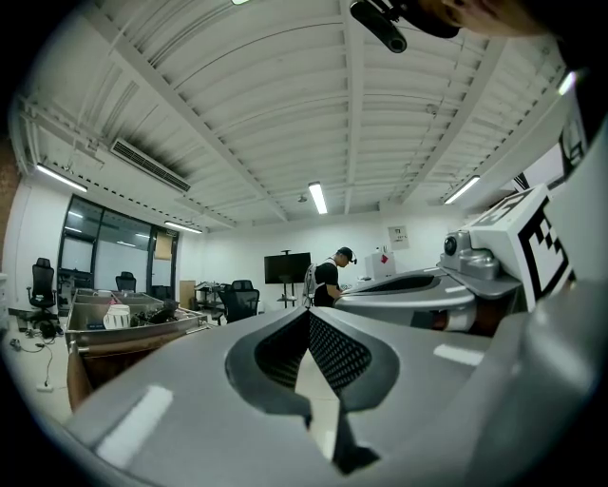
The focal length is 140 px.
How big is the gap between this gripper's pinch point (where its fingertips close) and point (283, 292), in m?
3.875

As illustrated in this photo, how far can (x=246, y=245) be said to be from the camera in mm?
4144

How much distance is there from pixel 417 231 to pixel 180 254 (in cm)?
685.9

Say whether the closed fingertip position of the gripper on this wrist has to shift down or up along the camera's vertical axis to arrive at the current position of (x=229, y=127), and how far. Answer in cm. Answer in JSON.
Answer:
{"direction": "up", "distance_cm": 140.2}

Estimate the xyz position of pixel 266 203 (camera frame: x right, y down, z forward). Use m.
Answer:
(-0.833, -0.730, 3.094)

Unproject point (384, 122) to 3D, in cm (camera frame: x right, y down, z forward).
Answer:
(103.3, -146.4, 142.3)

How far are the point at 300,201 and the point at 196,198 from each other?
7.995 feet

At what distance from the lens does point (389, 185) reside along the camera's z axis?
2.796 meters

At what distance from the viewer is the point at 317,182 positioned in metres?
2.164

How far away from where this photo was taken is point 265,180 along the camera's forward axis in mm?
2567

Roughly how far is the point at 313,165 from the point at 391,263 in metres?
2.612

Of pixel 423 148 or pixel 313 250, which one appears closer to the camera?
pixel 423 148

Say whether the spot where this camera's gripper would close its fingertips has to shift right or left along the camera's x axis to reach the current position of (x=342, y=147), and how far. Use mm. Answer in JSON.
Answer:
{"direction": "right", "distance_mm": 564}

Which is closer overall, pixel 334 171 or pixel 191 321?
pixel 191 321

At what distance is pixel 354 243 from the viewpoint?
11.762 feet

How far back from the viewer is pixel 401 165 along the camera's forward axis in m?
2.199

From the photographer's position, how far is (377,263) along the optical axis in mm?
2932

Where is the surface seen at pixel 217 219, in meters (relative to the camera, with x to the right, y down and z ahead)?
(-2.436, -0.468, 3.668)

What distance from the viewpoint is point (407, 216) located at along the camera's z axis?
128.91 inches

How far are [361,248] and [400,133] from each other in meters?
2.654

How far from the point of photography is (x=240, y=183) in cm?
257.1

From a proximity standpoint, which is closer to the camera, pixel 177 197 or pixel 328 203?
pixel 177 197

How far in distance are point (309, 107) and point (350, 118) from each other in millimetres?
486

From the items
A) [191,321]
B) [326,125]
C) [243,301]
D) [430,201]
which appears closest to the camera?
[191,321]

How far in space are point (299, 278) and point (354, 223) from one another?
79.70 inches

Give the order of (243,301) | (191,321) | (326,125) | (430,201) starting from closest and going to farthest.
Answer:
(191,321), (326,125), (243,301), (430,201)

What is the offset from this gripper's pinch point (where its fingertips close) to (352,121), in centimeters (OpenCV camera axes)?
(55.0, -136.3, 123.2)
